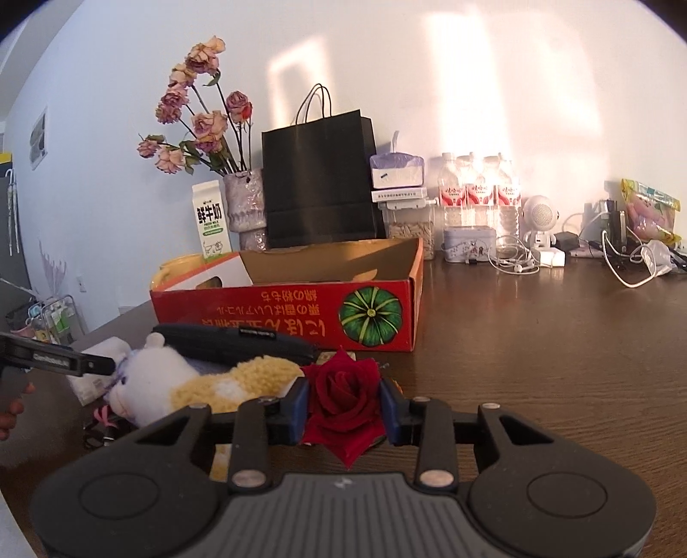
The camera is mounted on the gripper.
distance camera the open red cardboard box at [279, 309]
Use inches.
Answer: 12.3in
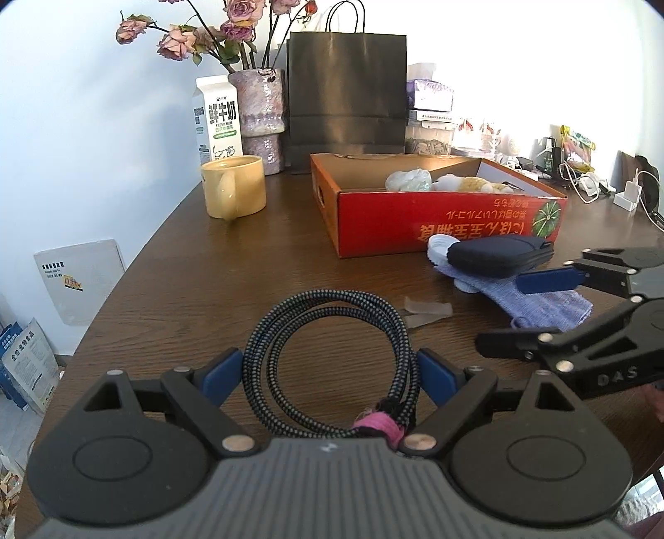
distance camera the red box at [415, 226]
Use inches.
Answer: 12.3in
